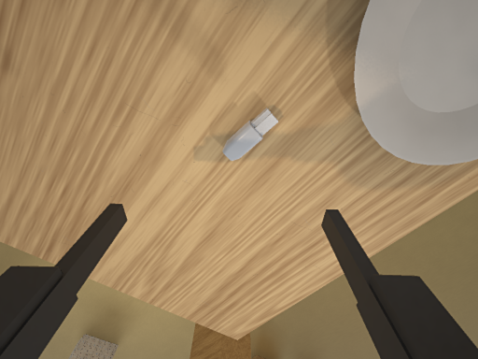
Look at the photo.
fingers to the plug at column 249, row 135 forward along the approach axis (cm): 5.4
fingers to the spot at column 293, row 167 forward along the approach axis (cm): 6.8
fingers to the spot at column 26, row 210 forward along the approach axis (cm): 6.4
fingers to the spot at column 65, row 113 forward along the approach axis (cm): 6.7
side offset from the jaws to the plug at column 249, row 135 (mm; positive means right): 15
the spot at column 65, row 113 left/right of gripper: left
